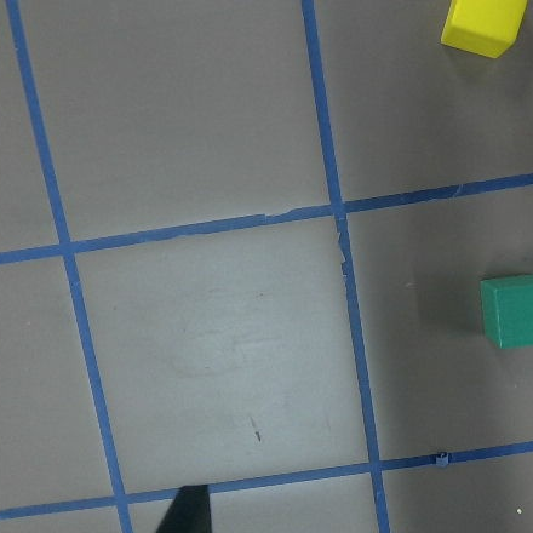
Query: How much should the claw move across and up or down to aim at the green cube?
Result: right by 13.2 centimetres and up by 1.3 centimetres
Query: The green cube: still ahead of the fingertips after they advance 10 centimetres in the direction they face? Return a boolean.
Result: true
